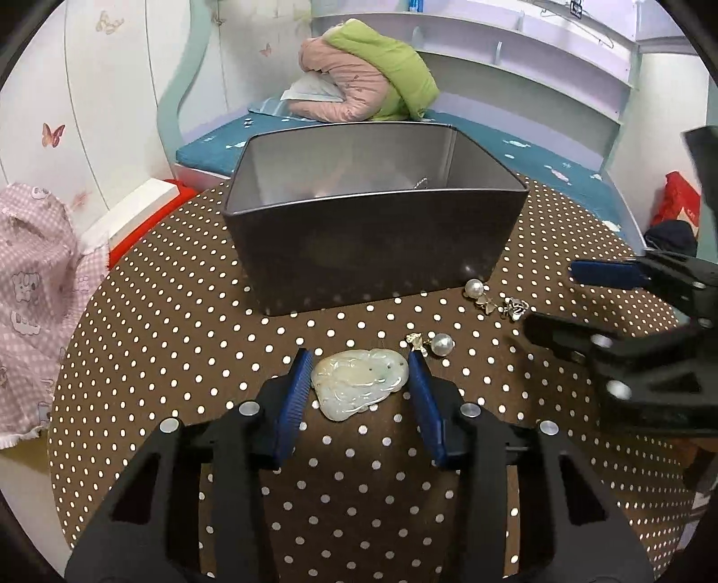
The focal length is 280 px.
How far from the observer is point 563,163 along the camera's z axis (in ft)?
3.397

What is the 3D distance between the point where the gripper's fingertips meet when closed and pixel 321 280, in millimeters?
43

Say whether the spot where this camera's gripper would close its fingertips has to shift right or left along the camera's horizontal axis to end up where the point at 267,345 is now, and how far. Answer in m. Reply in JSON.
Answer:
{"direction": "left", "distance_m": 0.047}

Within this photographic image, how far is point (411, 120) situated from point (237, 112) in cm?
96.2

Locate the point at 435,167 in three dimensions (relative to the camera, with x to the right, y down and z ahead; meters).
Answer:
(0.058, -0.092, 0.191)

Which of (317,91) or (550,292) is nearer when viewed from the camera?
(550,292)

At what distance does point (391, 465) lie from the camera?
0.325 ft

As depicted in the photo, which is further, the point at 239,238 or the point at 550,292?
the point at 550,292

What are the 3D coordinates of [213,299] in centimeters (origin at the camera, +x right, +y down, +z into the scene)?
(-8.9, 0.7, 15.1)

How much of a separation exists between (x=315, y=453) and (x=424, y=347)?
7.4 centimetres

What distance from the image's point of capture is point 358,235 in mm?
115

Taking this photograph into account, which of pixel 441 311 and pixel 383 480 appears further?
pixel 441 311

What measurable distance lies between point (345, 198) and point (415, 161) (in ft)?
0.384

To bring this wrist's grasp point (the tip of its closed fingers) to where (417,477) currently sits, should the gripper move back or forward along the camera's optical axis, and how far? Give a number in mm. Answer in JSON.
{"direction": "back", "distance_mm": 36}

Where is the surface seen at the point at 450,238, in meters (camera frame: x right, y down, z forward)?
(0.044, -0.024, 0.127)

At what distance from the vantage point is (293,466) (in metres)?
0.097

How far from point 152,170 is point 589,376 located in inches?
60.98

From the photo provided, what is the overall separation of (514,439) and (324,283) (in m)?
0.106

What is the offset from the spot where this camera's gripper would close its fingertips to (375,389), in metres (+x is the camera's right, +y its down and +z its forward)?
(0.007, 0.009, -0.017)

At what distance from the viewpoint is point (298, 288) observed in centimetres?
13.4

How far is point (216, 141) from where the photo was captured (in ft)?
3.364

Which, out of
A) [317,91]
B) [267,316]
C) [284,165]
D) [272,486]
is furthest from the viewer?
[317,91]

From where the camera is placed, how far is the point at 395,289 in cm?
15.0

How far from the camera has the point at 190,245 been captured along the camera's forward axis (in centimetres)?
18.3

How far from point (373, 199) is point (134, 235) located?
1.092m

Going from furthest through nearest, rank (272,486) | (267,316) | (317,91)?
(317,91) → (267,316) → (272,486)

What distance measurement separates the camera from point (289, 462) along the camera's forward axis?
98 mm
